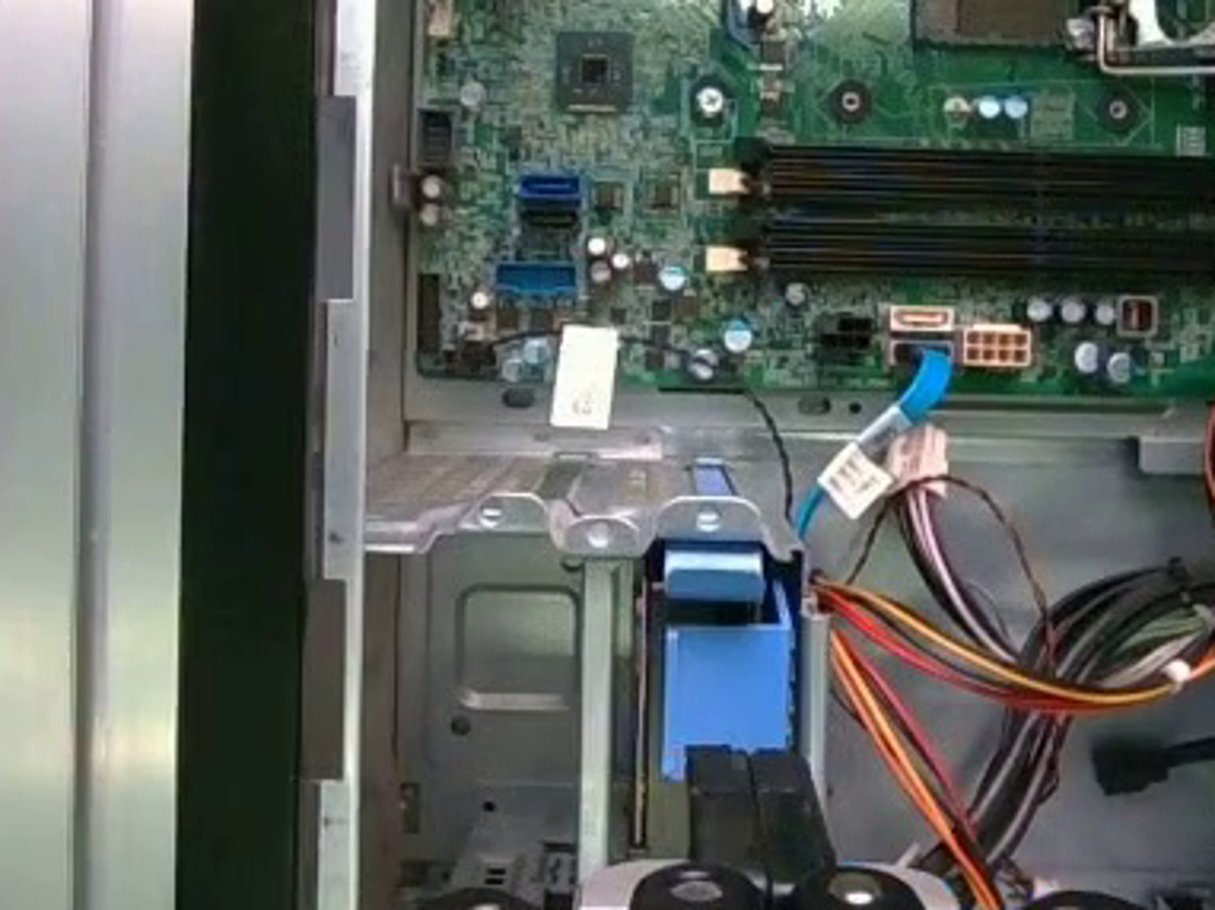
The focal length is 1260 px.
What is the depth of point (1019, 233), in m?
0.346
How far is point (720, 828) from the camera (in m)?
0.134
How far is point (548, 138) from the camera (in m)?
0.349
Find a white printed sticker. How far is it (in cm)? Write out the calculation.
Position in the image: (590, 348)
Edge pixels: (577, 429), (593, 328)
Apparent size = sqrt((593 - 577)**2 + (429 - 328)**2) = 102 px
Actual size ~ 2.4 cm
Distance = focal length * actual size / apparent size = 1260 * 2.4 / 102 = 29.6 cm
